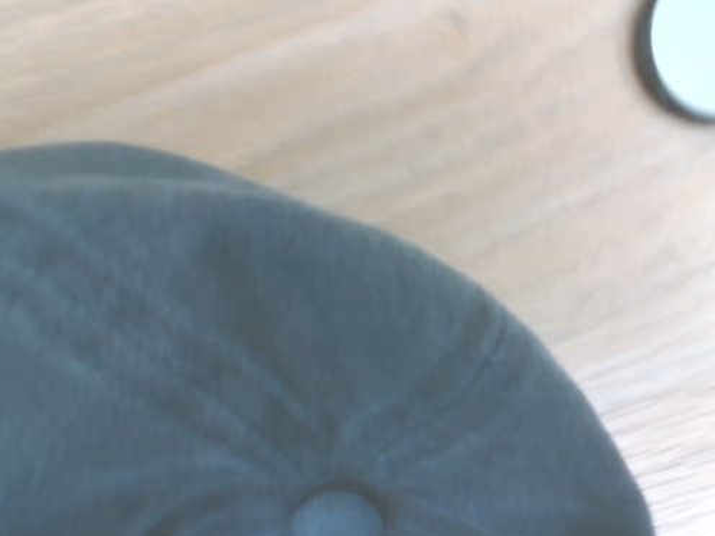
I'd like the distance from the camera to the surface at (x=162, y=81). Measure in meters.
0.184 m from the camera.
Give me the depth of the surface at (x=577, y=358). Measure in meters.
0.192 m, roughly.
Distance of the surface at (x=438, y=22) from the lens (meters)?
It's roughly 0.183 m from the lens.
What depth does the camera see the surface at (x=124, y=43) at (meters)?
The surface at (x=124, y=43) sits about 0.183 m away.
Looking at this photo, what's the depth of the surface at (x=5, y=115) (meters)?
0.185 m or so.
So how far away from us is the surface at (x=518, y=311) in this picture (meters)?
Close to 0.191 m.
